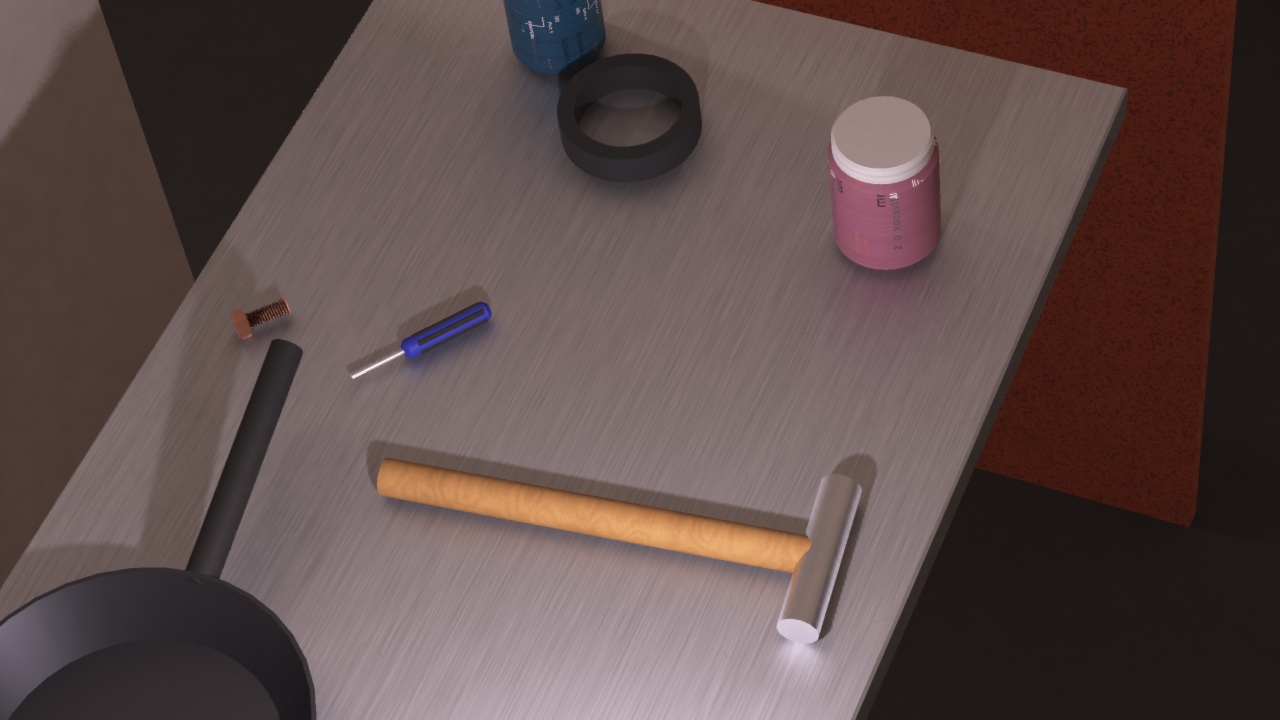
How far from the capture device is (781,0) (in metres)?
2.568

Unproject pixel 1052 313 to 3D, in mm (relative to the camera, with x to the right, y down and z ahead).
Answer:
(376, -42, 2754)

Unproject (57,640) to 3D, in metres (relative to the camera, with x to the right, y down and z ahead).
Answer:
(-0.364, 0.175, 1.890)

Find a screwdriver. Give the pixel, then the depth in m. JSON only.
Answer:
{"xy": [437, 334], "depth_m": 2.016}

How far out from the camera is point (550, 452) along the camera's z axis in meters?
1.964

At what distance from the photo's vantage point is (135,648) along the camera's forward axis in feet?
6.228

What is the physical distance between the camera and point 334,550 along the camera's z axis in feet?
6.344

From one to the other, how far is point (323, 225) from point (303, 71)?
4.420 feet

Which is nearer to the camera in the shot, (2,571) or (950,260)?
(950,260)

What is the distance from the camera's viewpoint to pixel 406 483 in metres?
1.932

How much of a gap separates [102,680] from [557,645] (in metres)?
0.285

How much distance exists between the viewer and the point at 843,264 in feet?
6.677

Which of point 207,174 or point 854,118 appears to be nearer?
point 854,118

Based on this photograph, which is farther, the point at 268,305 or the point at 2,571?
the point at 2,571

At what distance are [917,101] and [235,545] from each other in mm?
572

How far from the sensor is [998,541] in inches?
115.78

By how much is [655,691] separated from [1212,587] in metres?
1.169

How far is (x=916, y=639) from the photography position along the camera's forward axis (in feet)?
9.457
